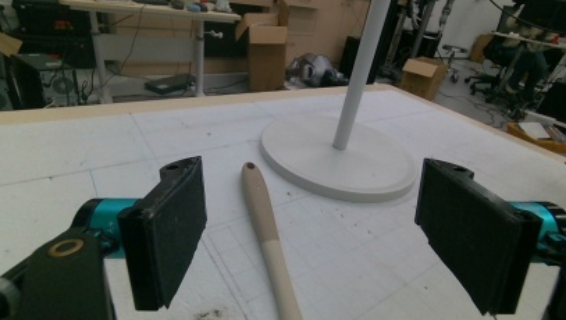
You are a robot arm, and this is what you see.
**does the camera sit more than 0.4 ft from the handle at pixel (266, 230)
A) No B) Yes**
B

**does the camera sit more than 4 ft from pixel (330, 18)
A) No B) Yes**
B

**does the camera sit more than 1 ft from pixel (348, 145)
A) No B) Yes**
B

